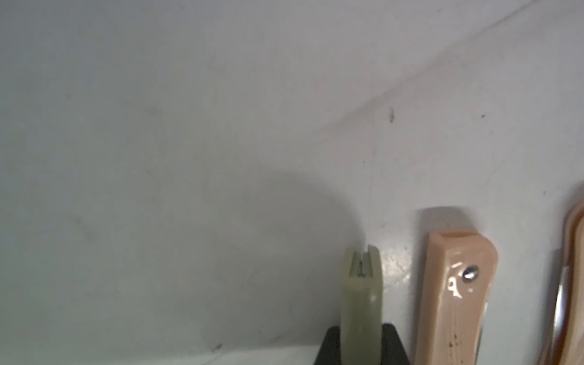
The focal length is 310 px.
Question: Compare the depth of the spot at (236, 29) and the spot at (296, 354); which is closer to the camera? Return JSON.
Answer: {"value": "spot at (236, 29)"}

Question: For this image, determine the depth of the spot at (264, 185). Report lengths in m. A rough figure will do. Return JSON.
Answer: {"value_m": 0.08}

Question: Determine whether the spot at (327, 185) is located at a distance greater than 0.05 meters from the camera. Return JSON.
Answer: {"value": true}

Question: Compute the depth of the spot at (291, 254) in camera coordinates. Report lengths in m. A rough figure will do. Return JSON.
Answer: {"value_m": 0.09}

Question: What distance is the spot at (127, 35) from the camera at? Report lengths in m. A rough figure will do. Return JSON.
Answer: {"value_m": 0.07}

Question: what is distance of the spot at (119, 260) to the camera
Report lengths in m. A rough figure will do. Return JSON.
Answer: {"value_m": 0.09}

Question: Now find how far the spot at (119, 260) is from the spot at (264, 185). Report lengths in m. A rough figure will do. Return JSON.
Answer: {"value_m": 0.04}

